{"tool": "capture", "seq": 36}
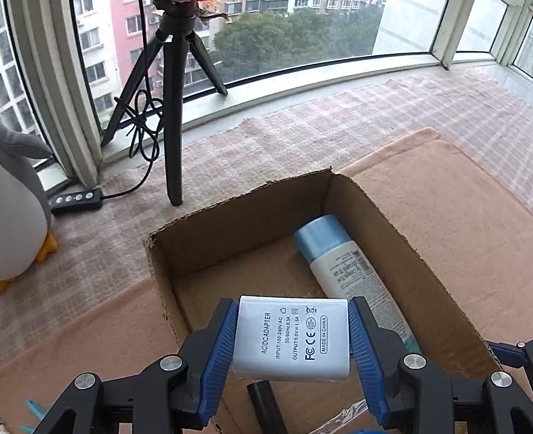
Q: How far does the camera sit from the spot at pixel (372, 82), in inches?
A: approximately 19.3 inches
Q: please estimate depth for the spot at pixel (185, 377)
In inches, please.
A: approximately 2.9 inches
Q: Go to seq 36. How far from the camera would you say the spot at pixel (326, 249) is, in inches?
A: approximately 8.4 inches
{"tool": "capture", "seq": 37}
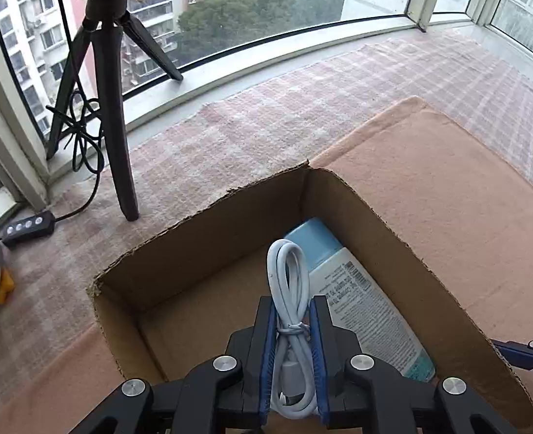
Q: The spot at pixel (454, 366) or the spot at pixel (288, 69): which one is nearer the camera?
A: the spot at pixel (454, 366)
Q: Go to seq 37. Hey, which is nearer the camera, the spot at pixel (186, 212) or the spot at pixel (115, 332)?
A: the spot at pixel (115, 332)
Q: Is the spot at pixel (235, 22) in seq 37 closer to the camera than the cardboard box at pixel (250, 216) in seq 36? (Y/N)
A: N
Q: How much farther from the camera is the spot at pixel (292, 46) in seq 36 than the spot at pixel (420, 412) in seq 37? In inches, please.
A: 14.0 inches
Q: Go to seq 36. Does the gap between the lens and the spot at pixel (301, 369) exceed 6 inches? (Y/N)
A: N
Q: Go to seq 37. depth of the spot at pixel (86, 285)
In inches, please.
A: approximately 7.7 inches
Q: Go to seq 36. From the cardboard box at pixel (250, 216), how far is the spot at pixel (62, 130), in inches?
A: approximately 8.0 inches
